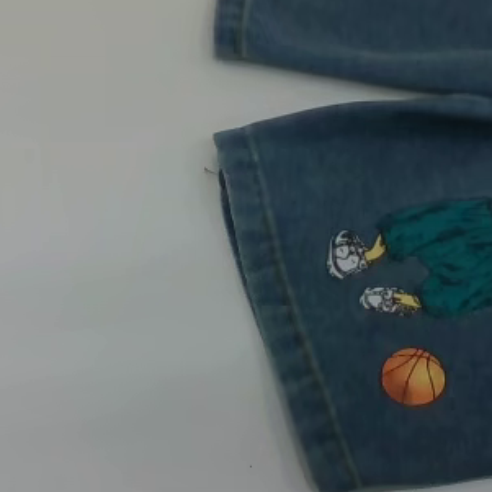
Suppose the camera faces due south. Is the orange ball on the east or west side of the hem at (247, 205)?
west
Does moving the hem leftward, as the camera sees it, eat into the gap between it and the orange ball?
no
